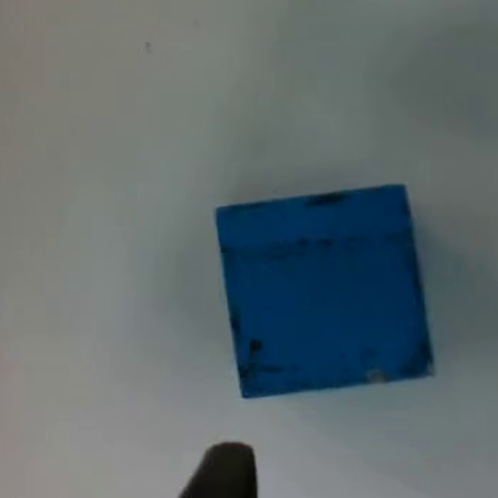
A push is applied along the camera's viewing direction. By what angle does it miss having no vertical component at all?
84°
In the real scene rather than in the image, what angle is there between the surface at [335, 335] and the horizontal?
1°
